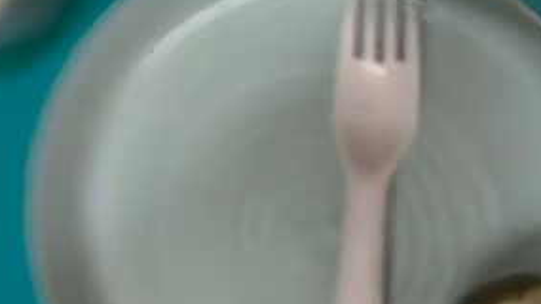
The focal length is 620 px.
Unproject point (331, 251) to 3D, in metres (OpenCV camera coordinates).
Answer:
(0.020, 0.032, 0.200)

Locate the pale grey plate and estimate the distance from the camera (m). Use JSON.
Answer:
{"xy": [185, 190], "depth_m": 0.212}

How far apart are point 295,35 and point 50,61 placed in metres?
0.091

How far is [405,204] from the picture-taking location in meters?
0.190

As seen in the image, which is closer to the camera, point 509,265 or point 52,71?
point 509,265

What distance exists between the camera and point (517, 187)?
179 mm

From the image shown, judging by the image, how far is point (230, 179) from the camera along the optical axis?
0.207m

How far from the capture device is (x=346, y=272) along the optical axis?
19.9cm

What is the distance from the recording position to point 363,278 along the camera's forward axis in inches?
7.77

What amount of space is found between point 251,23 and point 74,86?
0.061 meters

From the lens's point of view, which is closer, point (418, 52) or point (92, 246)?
point (418, 52)

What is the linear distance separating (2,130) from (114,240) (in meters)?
0.059

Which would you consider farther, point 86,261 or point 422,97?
point 86,261

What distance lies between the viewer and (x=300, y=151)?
19.8cm

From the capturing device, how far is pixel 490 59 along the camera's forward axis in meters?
0.174

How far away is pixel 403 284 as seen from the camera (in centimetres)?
19.5

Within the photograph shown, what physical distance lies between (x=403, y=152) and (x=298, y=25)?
0.050 metres

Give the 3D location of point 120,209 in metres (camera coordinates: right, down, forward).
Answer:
(-0.051, 0.020, 0.220)
